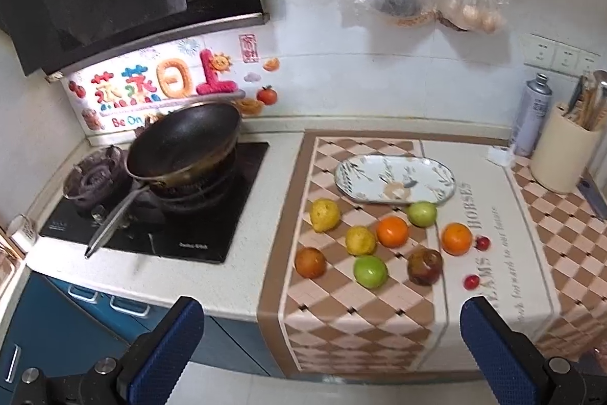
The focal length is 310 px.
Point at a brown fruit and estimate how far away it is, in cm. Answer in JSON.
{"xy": [311, 262], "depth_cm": 53.5}
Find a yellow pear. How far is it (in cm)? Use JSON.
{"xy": [324, 214], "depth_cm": 59.9}
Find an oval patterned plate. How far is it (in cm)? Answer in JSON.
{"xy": [395, 180], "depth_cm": 71.7}
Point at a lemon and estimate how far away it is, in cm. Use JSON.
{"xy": [360, 239], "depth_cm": 55.8}
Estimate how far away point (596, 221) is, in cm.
59.4
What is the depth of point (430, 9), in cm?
56.1
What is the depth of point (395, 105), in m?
0.819
